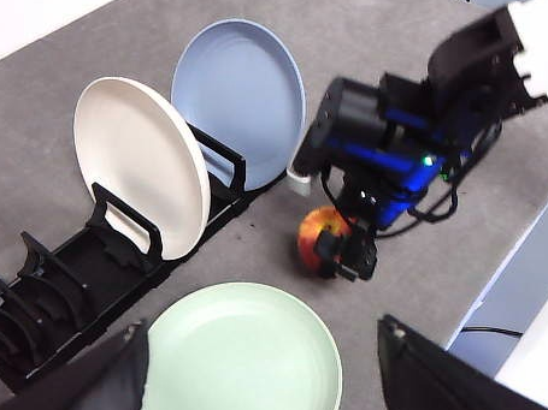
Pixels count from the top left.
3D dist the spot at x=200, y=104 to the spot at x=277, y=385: 35.8 centimetres
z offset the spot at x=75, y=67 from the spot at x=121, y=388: 75.2 centimetres
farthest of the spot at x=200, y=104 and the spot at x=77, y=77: the spot at x=77, y=77
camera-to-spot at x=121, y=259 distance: 61.5 centimetres
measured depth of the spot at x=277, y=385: 52.9 centimetres
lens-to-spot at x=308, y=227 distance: 58.3 centimetres
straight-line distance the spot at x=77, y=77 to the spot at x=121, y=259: 36.9 centimetres
